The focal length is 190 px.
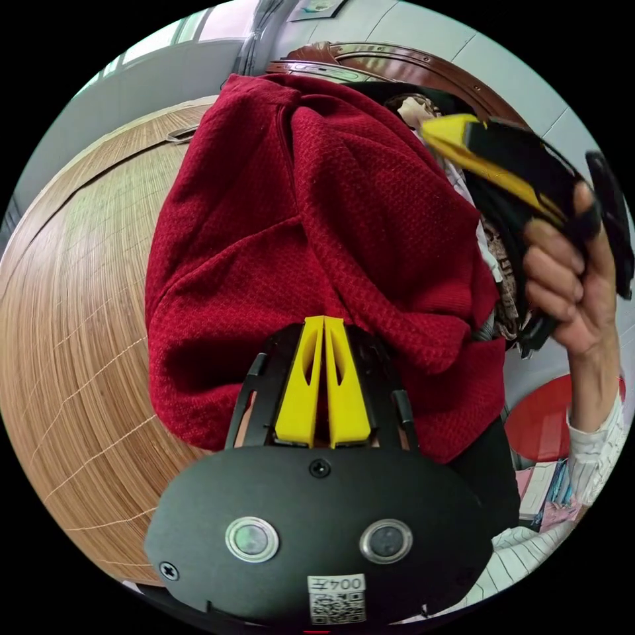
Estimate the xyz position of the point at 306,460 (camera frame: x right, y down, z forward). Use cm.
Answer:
(-0.4, 4.2, 4.7)

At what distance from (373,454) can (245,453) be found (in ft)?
0.132

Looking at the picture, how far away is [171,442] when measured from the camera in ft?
0.349

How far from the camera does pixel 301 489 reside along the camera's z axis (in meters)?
0.040

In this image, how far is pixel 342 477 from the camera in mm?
43

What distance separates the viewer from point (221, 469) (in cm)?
4.2

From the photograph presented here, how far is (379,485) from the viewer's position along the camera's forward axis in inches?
1.58

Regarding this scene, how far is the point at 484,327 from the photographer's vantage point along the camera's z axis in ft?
0.746

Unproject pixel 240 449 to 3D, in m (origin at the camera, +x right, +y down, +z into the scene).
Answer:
(-0.025, 0.041, 0.048)

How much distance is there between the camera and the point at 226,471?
0.137 ft

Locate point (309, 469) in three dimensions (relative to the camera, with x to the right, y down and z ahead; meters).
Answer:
(-0.003, 0.044, 0.045)

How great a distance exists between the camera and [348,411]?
68 mm

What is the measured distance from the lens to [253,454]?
0.048 meters
